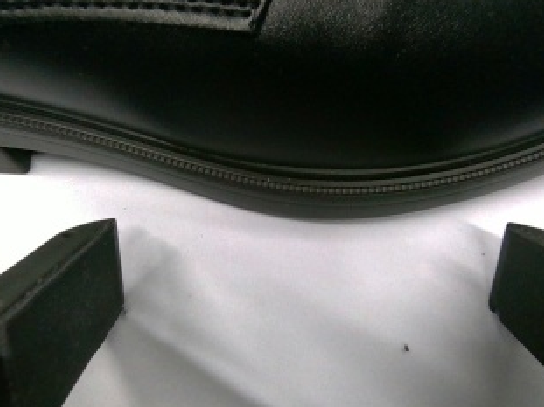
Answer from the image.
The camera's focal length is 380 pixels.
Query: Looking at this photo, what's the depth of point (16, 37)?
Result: Point (16, 37) has a depth from the camera of 7.1 centimetres.
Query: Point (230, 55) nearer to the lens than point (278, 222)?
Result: Yes.
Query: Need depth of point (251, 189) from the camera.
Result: From the lens, point (251, 189) is about 9.4 centimetres away.
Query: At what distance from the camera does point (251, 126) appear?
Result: The camera sees point (251, 126) at a depth of 8.5 centimetres.
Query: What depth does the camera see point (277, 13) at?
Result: From the viewpoint of this photo, point (277, 13) is 6.9 centimetres away.
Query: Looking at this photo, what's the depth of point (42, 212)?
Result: In this image, the depth of point (42, 212) is roughly 12.0 centimetres.
